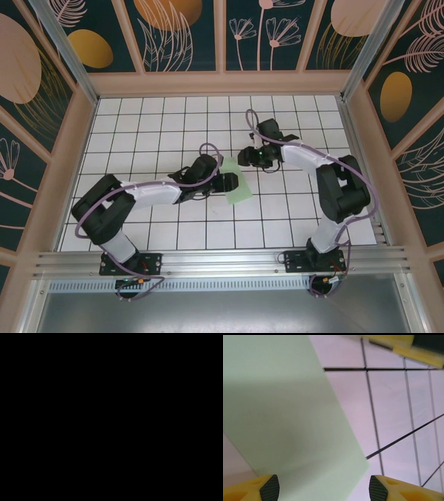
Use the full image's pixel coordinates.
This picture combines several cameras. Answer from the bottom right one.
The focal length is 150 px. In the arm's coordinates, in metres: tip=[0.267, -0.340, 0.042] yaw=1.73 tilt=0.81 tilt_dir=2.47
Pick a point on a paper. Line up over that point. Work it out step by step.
Paper: pixel (285, 419)
Going straight down, the gripper lands at: (297, 471)
Gap right in the picture ≈ -0.012 m
Gap up in the picture ≈ 0.041 m
Picture right, in the arm's axes = (cos(yaw), sin(yaw)) = (cos(1.73), sin(1.73)) = (-0.159, 0.987)
Picture up, in the arm's axes = (-sin(yaw), cos(yaw)) = (-0.987, -0.159)
Move = gap right × picture right + gap up × picture up = -0.012 × (-0.159, 0.987) + 0.041 × (-0.987, -0.159) = (-0.039, -0.018) m
New position = tip + move = (0.267, -0.340) + (-0.039, -0.018) = (0.228, -0.358) m
Length of the move = √((-0.039)² + (-0.018)²) = 0.043 m
Lined up before the move (within 0.02 m)? 0.043 ≥ 0.02, so no
